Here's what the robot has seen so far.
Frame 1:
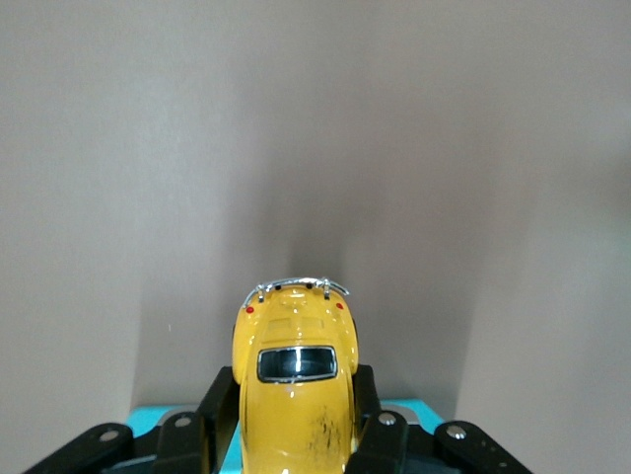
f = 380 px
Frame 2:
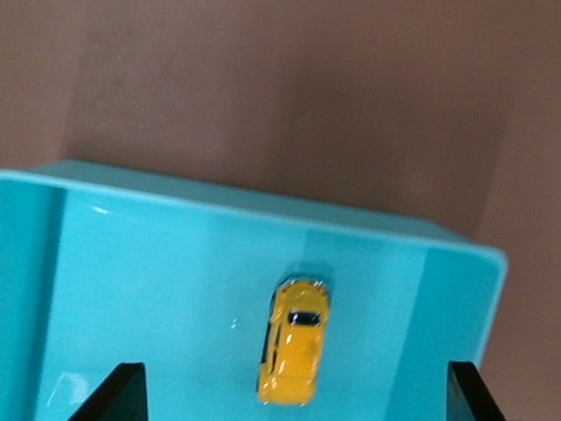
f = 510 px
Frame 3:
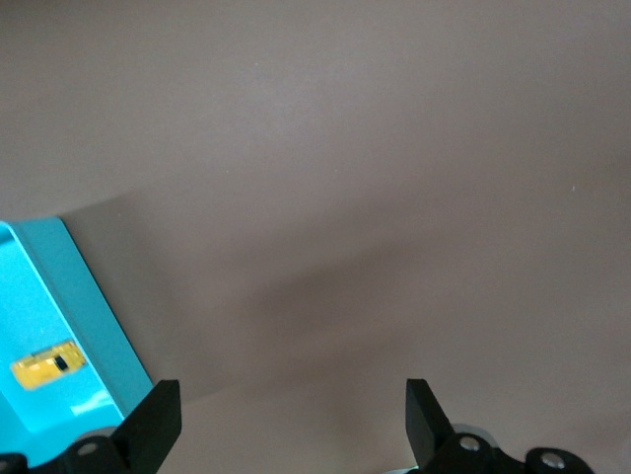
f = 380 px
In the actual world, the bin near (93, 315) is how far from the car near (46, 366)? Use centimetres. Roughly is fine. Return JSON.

{"estimate_cm": 12}

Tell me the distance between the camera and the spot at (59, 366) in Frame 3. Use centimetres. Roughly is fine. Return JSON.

{"estimate_cm": 55}

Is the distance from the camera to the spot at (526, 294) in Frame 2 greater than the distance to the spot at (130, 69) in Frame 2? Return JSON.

{"estimate": true}

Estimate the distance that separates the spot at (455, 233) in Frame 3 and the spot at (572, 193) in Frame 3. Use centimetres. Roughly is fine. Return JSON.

{"estimate_cm": 18}

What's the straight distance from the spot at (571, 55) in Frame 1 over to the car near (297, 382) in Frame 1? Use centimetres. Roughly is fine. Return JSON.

{"estimate_cm": 44}

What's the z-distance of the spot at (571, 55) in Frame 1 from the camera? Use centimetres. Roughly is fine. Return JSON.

{"estimate_cm": 38}

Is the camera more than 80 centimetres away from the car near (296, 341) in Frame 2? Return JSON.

{"estimate": false}

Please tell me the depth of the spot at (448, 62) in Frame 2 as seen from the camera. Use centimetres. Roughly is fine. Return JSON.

{"estimate_cm": 39}

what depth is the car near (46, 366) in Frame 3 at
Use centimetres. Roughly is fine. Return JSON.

{"estimate_cm": 55}

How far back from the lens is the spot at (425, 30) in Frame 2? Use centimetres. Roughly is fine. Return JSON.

{"estimate_cm": 39}

